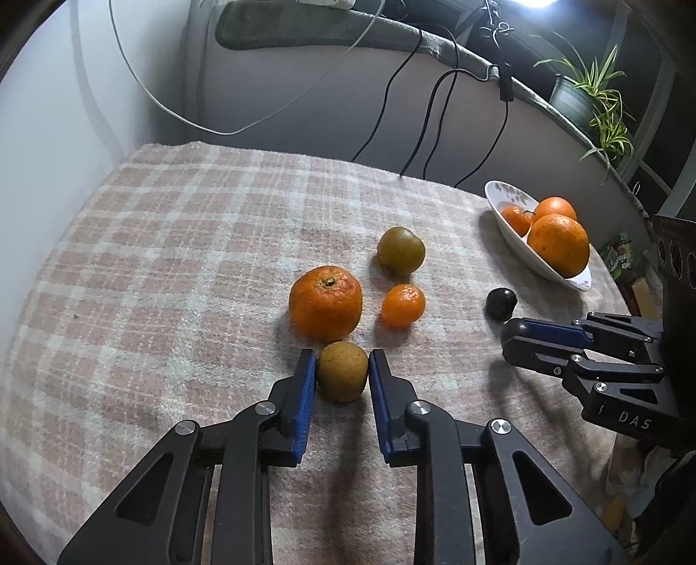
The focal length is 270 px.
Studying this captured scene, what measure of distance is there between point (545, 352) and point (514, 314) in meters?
0.075

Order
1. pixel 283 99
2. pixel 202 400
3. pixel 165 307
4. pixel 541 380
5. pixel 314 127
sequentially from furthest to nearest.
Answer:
pixel 314 127 > pixel 283 99 > pixel 541 380 > pixel 165 307 > pixel 202 400

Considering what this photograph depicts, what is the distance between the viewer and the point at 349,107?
0.337 metres

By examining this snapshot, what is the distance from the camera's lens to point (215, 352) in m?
0.120

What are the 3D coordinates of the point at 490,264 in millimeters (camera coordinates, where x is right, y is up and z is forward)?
(139, 24, 225)

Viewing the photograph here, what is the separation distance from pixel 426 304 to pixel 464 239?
0.104m

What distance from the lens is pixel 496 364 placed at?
15.7 centimetres

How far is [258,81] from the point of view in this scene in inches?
11.45

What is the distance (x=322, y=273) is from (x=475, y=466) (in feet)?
0.356

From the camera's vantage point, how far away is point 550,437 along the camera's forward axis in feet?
0.408

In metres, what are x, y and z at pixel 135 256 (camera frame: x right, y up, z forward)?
(-0.140, 0.022, 0.140)

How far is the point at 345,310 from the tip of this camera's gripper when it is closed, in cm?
2.5

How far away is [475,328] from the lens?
0.172 m

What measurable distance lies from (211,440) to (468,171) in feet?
1.728

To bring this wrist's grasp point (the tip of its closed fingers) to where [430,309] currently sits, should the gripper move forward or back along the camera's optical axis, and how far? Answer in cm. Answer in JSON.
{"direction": "forward", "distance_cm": 4.2}

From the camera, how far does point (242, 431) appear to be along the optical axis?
2.63 inches

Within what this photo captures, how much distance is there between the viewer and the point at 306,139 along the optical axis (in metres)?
0.376

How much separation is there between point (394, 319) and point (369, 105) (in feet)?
1.149

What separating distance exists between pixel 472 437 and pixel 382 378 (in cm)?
4.2

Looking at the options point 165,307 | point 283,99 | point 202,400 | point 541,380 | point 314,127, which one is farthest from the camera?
point 314,127

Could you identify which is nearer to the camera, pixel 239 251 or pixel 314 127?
pixel 239 251

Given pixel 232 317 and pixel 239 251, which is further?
pixel 239 251

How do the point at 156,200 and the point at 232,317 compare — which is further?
the point at 156,200

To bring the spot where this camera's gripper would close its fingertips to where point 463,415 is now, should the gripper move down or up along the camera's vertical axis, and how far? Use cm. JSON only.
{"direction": "down", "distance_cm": 3.7}

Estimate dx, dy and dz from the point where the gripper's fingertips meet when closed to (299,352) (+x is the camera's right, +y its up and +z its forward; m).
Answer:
(-0.022, 0.002, 0.003)

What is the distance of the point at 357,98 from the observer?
32.4 cm

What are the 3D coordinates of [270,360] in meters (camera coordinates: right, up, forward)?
(-0.036, -0.035, 0.126)
